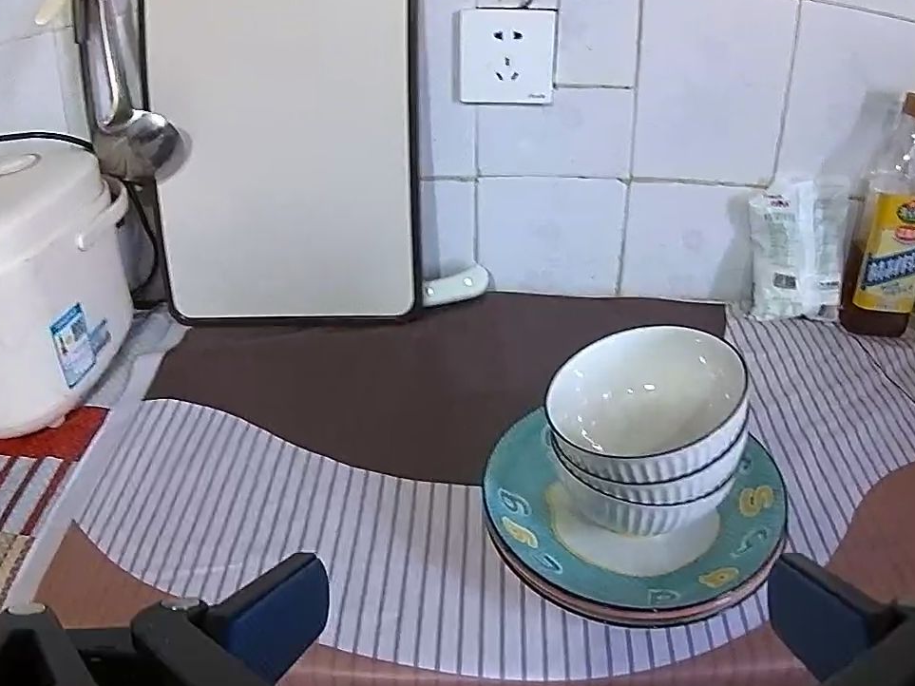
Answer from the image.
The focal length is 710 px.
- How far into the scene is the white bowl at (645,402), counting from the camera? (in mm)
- Roughly 424 millimetres from the viewpoint.
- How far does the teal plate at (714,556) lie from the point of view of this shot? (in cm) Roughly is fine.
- Its depth is about 42 centimetres.
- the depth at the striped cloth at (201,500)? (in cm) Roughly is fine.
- 48 centimetres, roughly.
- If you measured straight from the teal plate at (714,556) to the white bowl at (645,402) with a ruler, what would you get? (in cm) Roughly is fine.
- Just about 11 centimetres.
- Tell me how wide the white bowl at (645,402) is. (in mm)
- That'd be about 113 millimetres.
